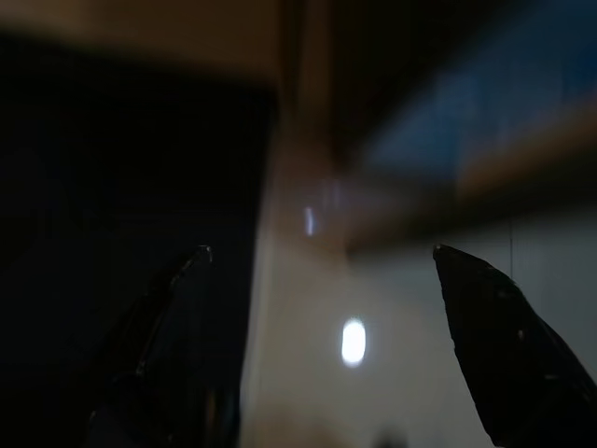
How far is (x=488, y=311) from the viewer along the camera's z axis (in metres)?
0.086

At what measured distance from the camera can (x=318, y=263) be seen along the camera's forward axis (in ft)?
2.851

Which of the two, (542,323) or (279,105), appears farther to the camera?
(279,105)

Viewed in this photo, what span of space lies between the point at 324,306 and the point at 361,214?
23.4 cm

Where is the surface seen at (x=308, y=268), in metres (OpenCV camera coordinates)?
(0.012, 0.107, 0.861)

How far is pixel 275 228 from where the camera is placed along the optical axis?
0.866m

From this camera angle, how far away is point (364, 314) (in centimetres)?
87.0

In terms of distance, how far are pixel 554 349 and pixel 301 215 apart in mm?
807

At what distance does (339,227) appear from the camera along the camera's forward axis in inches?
35.11

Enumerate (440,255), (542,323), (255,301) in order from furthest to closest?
(255,301) → (440,255) → (542,323)

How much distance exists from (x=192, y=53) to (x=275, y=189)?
1.124 feet

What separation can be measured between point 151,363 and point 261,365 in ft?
2.549

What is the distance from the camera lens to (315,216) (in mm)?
882

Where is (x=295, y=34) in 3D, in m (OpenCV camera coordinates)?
(-0.018, -0.424, 0.853)

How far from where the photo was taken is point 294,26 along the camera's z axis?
0.850 meters

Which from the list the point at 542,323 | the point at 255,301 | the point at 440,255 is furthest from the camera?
the point at 255,301

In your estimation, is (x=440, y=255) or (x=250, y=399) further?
(x=250, y=399)

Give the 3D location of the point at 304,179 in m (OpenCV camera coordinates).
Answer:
(0.003, -0.097, 0.883)

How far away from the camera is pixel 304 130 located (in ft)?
2.880

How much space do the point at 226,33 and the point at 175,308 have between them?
864mm

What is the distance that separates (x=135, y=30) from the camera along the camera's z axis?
827 mm

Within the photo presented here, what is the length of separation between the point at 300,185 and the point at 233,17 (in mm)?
398

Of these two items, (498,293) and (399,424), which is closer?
(498,293)
